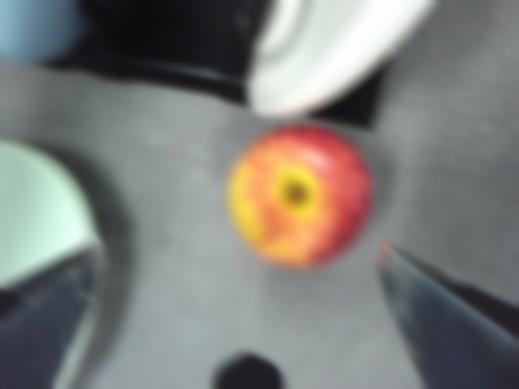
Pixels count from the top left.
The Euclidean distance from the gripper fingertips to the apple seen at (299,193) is 58mm.
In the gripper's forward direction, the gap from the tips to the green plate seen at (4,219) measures 133mm.
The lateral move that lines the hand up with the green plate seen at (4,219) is 164mm left.
